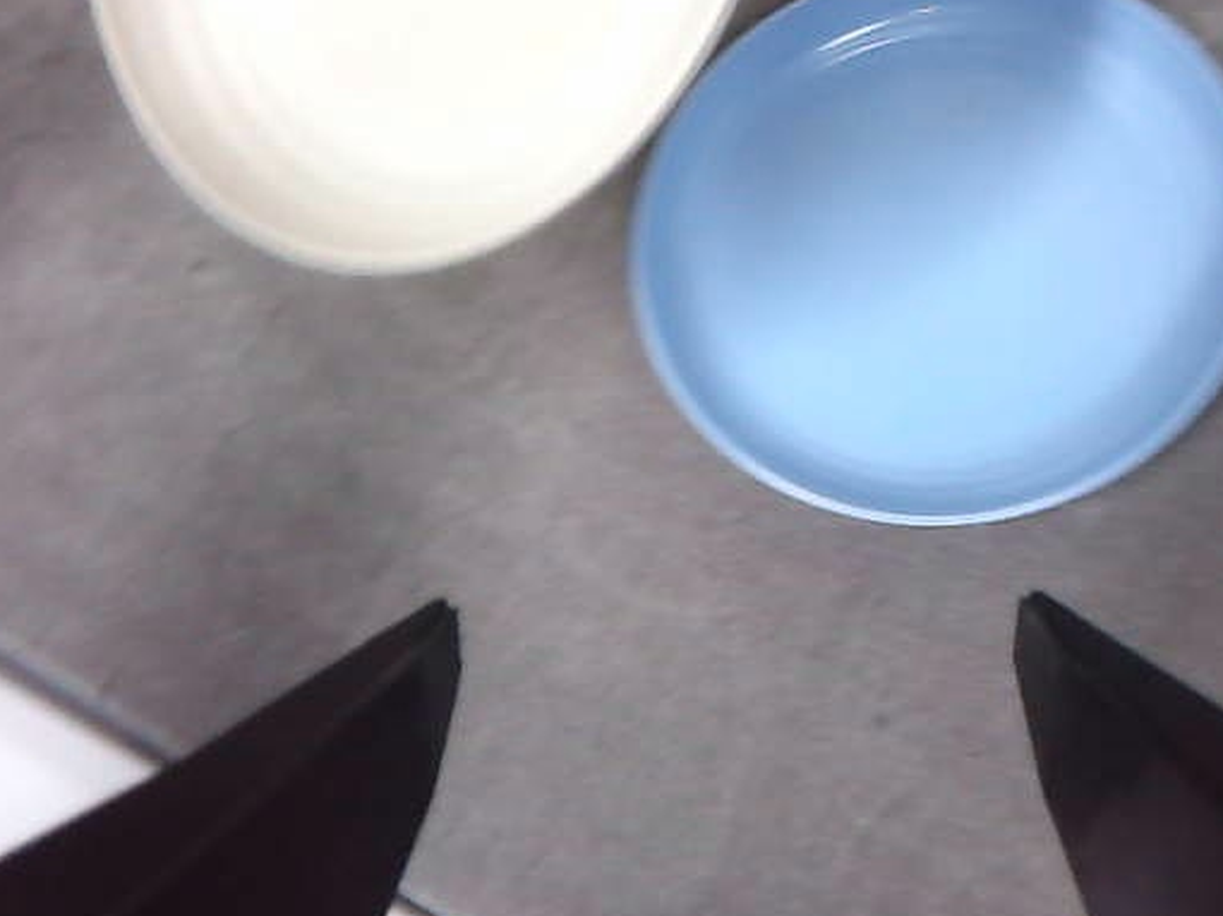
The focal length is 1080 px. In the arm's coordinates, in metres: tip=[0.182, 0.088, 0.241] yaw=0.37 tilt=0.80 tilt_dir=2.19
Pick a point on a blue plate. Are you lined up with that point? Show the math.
Blue plate: at (953, 238)
Where the gripper would land if lowered vertically: (915, 758)
Offset right in the picture: about 0.024 m
Offset up in the picture: about 0.166 m
Picture right, in the arm's axes = (cos(yaw), sin(yaw)) = (cos(0.37), sin(0.37)) = (0.932, 0.362)
Picture up, in the arm's axes = (-sin(yaw), cos(yaw)) = (-0.362, 0.932)
Move = offset right * picture right + offset up * picture up = 0.024 * (0.932, 0.362) + 0.166 * (-0.362, 0.932) = (-0.038, 0.163) m
Goal = tip + move = (0.182, 0.088) + (-0.038, 0.163) = (0.144, 0.251) m
Length of the move = sqrt((-0.038)^2 + 0.163^2) = 0.167 m
Lined up (within 0.02 m)? 0.167 >= 0.02, so no
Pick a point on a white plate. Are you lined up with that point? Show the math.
White plate: at (394, 22)
Where the gripper would land if lowered vertically: (915, 758)
Offset right in the picture: about -0.116 m
Offset up in the picture: about 0.179 m
Picture right, in the arm's axes = (cos(yaw), sin(yaw)) = (cos(0.37), sin(0.37)) = (0.932, 0.362)
Picture up, in the arm's axes = (-sin(yaw), cos(yaw)) = (-0.362, 0.932)
Move = offset right * picture right + offset up * picture up = -0.116 * (0.932, 0.362) + 0.179 * (-0.362, 0.932) = (-0.173, 0.125) m
Goal = tip + move = (0.182, 0.088) + (-0.173, 0.125) = (0.009, 0.213) m
Length of the move = sqrt((-0.173)^2 + 0.125^2) = 0.213 m
Lined up (within 0.02 m)? 0.213 >= 0.02, so no
